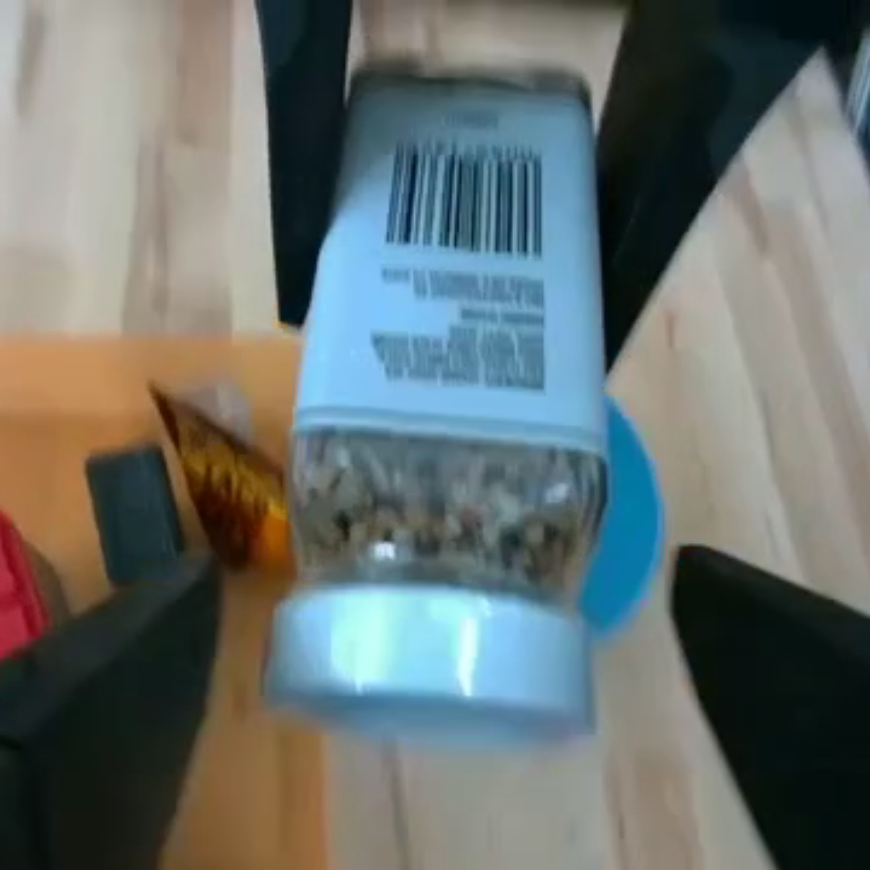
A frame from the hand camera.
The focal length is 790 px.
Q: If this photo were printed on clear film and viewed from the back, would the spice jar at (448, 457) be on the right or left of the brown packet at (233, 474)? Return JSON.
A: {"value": "left"}
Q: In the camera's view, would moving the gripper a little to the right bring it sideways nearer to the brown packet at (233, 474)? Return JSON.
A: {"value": "no"}
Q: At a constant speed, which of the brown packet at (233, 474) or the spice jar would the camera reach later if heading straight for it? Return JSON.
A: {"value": "the brown packet"}
